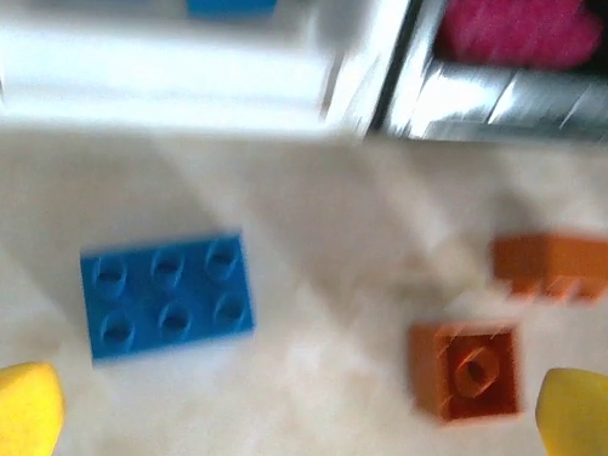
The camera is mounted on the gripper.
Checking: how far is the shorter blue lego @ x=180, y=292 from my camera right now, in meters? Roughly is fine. 0.14 m, roughly.
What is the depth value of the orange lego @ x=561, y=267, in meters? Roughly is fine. 0.16 m from the camera.
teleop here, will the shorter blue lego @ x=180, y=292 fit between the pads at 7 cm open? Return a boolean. True
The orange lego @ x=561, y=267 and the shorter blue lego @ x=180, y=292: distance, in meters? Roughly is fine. Roughly 0.13 m.
